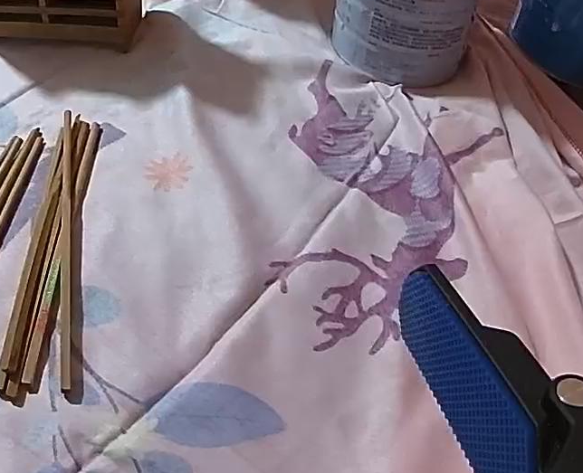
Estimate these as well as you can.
From the lens, the spot at pixel (106,394) is about 27 cm away.
Of the spot at pixel (569,324) and the spot at pixel (265,110), the one nearer the lens is the spot at pixel (569,324).
Measured in 3D, the distance from the spot at pixel (318,294) to the spot at pixel (265,110) is 16 cm.
The real-world distance between the spot at pixel (5,182) and the spot at pixel (556,232) is approximately 37 cm.
The real-world distance between the spot at pixel (152,166) and the spot at pixel (106,394) is approximately 16 cm.
The depth of the spot at pixel (556,232) is 34 cm.
Relative to the camera, the spot at pixel (5,182) sits at a depth of 34 cm.
The image puts the spot at pixel (318,294) at a depth of 32 cm.
